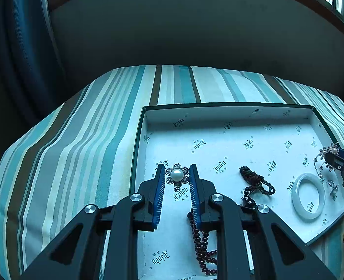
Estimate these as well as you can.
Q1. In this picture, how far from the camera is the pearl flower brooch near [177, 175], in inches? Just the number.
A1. 6.6

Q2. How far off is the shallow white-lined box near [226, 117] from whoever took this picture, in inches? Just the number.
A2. 8.6

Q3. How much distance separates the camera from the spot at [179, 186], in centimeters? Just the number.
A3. 16.9

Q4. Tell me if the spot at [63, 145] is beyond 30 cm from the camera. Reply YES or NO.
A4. NO.

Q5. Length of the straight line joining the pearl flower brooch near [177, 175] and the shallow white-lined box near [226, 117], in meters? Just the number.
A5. 0.120

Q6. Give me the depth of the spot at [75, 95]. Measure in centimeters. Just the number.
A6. 36.0

